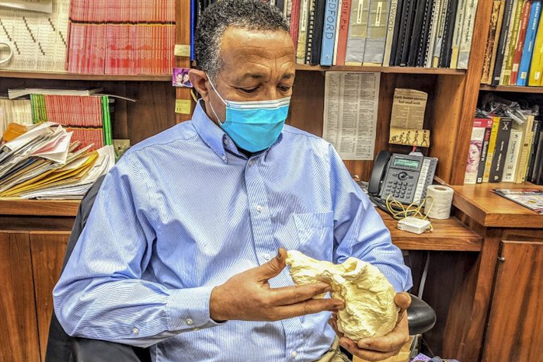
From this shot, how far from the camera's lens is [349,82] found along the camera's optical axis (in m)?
2.05

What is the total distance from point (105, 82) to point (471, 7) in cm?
142

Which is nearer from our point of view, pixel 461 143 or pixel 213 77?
pixel 213 77

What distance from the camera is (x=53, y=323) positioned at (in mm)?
1082

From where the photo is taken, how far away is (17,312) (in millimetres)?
1712

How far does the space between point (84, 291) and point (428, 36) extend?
1453mm

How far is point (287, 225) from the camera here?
1.26m

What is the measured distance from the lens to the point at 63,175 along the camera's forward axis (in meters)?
1.70

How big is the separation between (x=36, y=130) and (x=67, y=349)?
89 cm

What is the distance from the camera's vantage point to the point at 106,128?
6.20 feet

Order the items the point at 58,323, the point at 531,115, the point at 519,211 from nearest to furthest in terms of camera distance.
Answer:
the point at 58,323 < the point at 519,211 < the point at 531,115

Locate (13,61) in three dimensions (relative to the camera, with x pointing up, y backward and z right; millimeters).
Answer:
(437, -1805, -944)

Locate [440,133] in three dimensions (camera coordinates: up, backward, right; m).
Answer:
(0.20, -2.02, 0.69)

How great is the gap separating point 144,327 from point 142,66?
1.10 metres

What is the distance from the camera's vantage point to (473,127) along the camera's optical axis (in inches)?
74.9

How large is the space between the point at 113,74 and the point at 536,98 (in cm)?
170

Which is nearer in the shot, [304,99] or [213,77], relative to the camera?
[213,77]

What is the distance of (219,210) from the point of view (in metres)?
1.20

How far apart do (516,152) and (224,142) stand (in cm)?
133

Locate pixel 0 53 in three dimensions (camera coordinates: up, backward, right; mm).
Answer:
(464, -1801, -991)

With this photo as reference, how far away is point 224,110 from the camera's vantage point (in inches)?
47.9

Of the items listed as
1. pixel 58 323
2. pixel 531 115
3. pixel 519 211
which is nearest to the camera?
pixel 58 323
